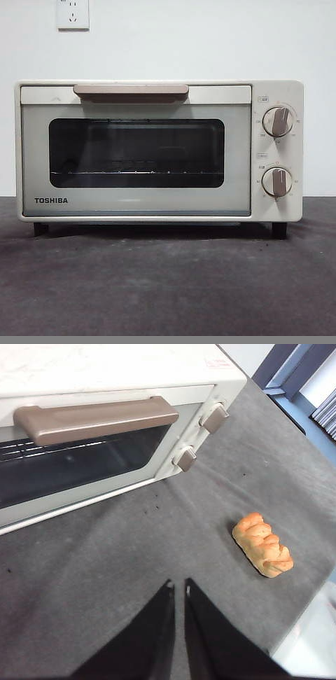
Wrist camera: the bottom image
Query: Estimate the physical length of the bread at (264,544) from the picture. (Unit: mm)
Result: About 103 millimeters.
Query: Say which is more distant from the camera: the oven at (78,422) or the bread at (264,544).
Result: The bread.
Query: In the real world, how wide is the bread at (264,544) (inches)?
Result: About 2.3 inches.
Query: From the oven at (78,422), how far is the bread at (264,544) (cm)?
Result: About 35.0 centimeters.
